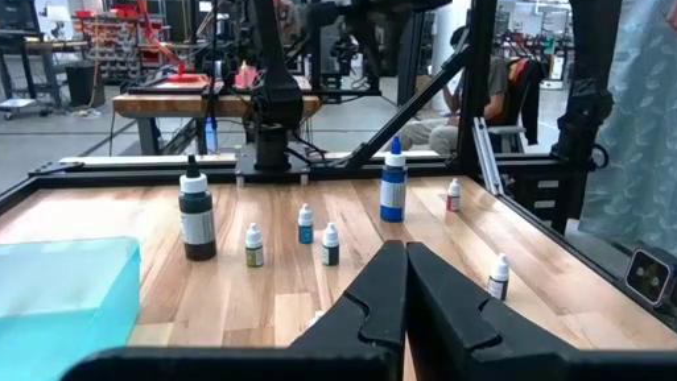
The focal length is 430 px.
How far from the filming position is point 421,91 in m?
0.751

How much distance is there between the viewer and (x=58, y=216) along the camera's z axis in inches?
24.69

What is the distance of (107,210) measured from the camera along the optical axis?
2.127 feet

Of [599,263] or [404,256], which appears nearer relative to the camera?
[404,256]

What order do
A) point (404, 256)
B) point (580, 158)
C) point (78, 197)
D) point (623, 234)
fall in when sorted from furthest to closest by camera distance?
point (623, 234) → point (580, 158) → point (78, 197) → point (404, 256)

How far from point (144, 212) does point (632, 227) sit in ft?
6.323

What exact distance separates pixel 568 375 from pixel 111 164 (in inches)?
34.97

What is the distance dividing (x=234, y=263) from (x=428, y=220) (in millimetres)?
270

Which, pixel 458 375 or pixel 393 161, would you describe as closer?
pixel 458 375

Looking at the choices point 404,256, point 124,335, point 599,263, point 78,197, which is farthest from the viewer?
point 78,197

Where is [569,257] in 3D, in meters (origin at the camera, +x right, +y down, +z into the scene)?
(0.284, 0.083, 0.503)

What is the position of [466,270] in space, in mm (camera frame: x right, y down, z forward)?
(145, 91, 475)

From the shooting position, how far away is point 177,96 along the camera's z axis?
1084 mm

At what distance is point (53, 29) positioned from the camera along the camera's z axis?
412.7 centimetres

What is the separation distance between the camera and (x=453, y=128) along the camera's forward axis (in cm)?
86.3

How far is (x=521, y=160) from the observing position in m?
0.854

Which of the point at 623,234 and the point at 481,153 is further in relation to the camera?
the point at 623,234

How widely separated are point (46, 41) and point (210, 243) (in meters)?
4.652

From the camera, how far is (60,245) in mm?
402

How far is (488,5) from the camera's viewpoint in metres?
0.709

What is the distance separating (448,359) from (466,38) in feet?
2.490

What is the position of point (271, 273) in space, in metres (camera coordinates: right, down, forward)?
(-0.073, 0.092, 0.479)

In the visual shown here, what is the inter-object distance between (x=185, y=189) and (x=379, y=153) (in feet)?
1.504
